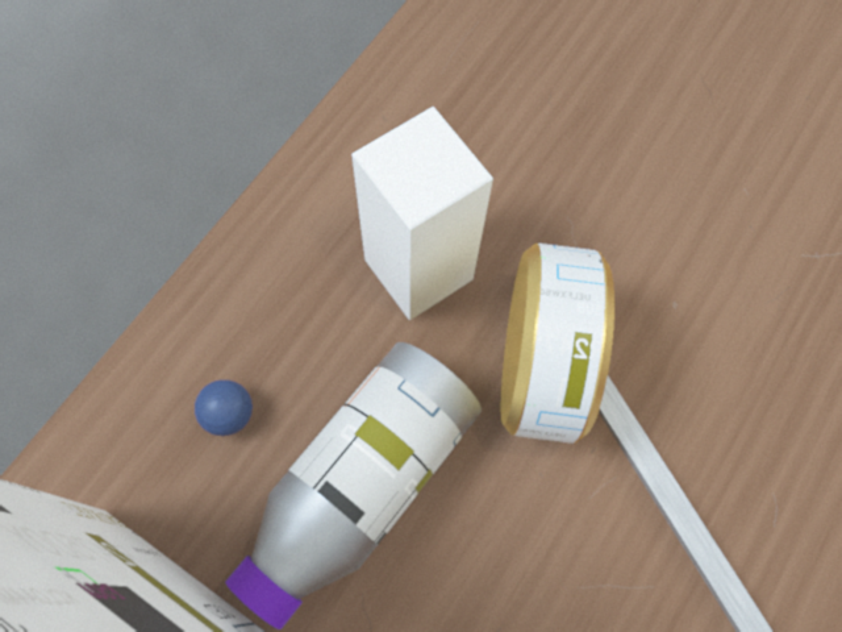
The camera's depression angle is 70 degrees.
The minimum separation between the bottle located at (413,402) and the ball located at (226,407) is 34 mm.
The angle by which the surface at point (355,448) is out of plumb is 79 degrees.
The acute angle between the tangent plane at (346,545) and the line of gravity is 47 degrees.
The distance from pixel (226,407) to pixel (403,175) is 133 mm.
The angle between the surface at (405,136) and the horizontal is 0 degrees.
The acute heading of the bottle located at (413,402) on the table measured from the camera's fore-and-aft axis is 36 degrees.
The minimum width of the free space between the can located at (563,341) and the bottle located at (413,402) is 10 mm.
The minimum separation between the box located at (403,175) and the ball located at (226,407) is 85 mm.
